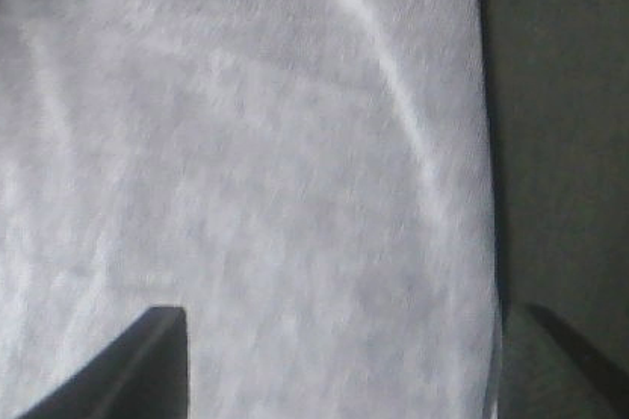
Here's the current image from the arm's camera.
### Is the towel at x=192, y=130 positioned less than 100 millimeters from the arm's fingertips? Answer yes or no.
No

